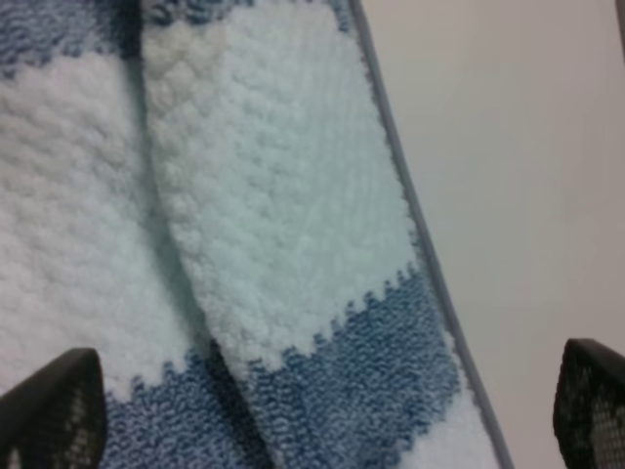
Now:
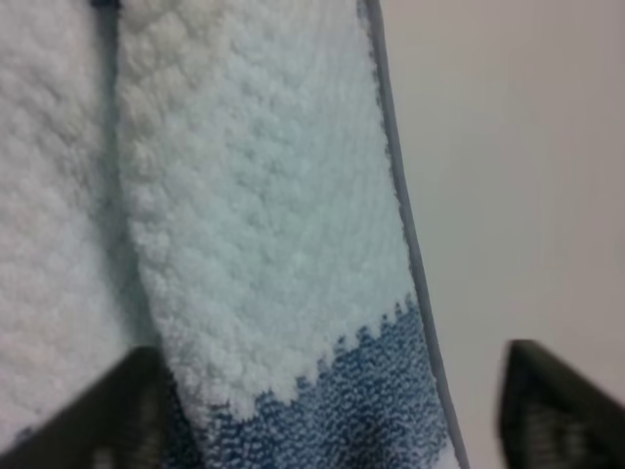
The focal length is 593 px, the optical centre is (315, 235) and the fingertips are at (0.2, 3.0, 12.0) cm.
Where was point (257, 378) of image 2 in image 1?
[282, 337]
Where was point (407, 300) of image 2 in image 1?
[409, 268]
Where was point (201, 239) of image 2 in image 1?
[225, 232]
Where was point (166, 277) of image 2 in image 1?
[201, 264]
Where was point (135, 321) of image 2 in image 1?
[183, 303]
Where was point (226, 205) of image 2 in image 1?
[242, 203]
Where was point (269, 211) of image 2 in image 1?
[277, 204]
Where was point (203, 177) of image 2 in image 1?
[221, 183]
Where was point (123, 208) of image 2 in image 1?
[163, 214]
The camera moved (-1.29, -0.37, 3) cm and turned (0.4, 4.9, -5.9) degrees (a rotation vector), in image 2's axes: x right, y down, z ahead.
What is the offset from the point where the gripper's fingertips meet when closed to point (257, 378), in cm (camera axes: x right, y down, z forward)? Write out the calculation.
In image 1: (282, 337)
Lens distortion: small
Without the rotation = (282, 337) rotated by (-0.4, -4.9, 5.9) degrees = (220, 336)
Shift in y = 336 - 378 = -42 px
Pixels from centre = 336 - 235 = 101 px
Depth = (focal length * move down - pixels from centre * move ahead) / shift = (593 * (-0.37) - 101 * 3) / (-42) = (-219.41 - 303) / (-42) = -522.41 / (-42) = 12.4 cm
Right of the camera = (x - centre x) * depth / focal length = (257 - 315) * 12.4 / 593 = -1.2 cm
Down from the camera = (y - centre y) * depth / focal length = (378 - 235) * 12.4 / 593 = 3.0 cm
Offset = (right, down, depth) - fingertips = (-1.2, 3.0, 12.4) - (0.2, 3.0, 12.0) = (-1.4, 0.0, 0.4) cm
Is that point where the fingertips would close? yes
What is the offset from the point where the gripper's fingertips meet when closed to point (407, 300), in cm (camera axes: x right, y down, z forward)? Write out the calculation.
In image 1: (409, 268)
Lens distortion: small
Without the rotation = (409, 268) rotated by (-0.4, -4.9, 5.9) degrees = (354, 279)
Shift in x = 354 - 407 = -53 px
Pixels from centre = 354 - 315 = 39 px
Depth = (focal length * move right - pixels from centre * move ahead) / shift = (593 * (-1.29) - 39 * 3) / (-53) = (-764.97 - 117) / (-53) = -881.97 / (-53) = 16.6 cm
Right of the camera = (x - centre x) * depth / focal length = (407 - 315) * 16.6 / 593 = 2.6 cm
Down from the camera = (y - centre y) * depth / focal length = (300 - 235) * 16.6 / 593 = 1.8 cm
Offset = (right, down, depth) - fingertips = (2.6, 1.8, 16.6) - (0.2, 3.0, 12.0) = (2.4, -1.2, 4.6) cm
Is that point where the fingertips would close? no
